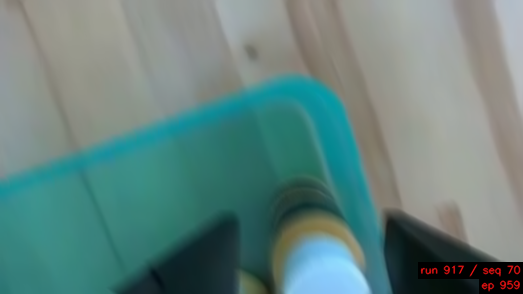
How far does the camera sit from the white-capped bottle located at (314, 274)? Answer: 13.0 centimeters
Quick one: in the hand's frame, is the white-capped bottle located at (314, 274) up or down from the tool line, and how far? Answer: 2.1 centimeters down
